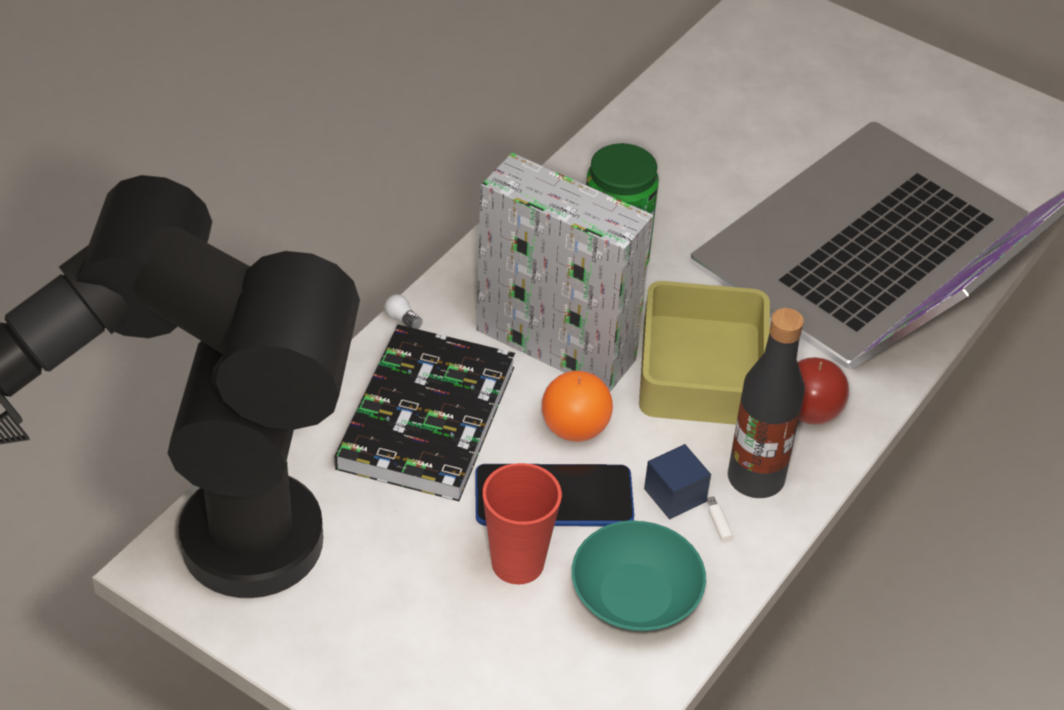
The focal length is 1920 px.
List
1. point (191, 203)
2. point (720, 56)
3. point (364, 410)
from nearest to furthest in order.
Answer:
point (191, 203) → point (364, 410) → point (720, 56)

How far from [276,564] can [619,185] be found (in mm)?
559

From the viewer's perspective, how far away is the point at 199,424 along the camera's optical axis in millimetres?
1680

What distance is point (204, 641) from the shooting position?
181.2cm

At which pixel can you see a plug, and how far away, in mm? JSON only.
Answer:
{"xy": [719, 520], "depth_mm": 1922}

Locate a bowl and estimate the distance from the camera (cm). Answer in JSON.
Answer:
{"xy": [638, 575], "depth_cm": 188.1}

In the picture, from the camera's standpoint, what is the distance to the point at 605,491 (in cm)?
194.6

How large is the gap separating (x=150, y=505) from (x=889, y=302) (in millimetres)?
1231

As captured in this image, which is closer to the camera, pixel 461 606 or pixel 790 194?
pixel 461 606

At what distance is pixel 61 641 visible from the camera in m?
2.68

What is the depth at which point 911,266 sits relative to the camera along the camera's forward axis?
7.162 ft

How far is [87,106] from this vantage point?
3.47m

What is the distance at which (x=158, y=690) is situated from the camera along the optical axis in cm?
263.5

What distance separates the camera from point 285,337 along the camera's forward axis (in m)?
1.60

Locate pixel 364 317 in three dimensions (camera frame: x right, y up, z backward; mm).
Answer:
(-273, 62, -3137)

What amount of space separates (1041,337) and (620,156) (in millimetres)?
1321

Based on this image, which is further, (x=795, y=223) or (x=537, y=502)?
(x=795, y=223)

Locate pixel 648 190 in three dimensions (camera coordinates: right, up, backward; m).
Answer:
(0.126, 0.178, -2.083)

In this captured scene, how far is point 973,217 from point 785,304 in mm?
280
